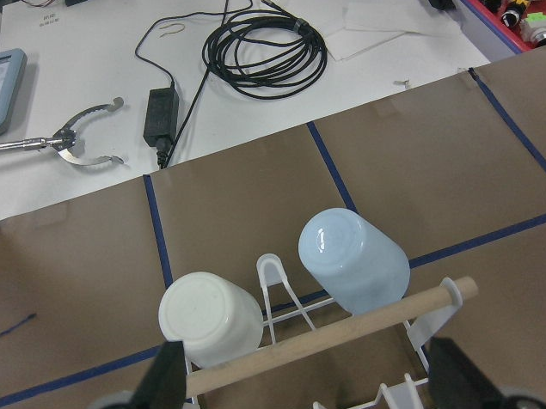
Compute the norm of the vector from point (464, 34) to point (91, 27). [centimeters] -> 75.3 cm.
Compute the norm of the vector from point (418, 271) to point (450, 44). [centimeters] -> 46.8 cm.
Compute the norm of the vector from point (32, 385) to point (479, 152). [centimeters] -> 59.1 cm.
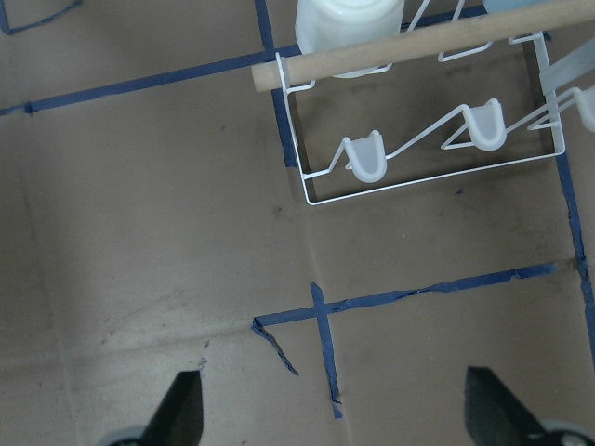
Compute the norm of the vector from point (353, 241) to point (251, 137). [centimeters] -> 13.4 cm.
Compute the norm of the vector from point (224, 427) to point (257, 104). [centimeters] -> 30.3 cm.
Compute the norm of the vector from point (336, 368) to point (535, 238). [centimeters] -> 21.6 cm.
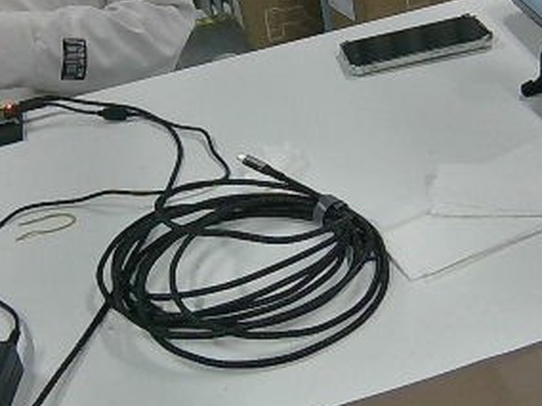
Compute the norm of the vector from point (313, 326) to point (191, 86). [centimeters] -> 47.6 cm.
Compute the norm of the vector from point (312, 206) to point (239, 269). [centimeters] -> 8.6 cm.
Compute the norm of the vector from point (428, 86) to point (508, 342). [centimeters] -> 40.0 cm.
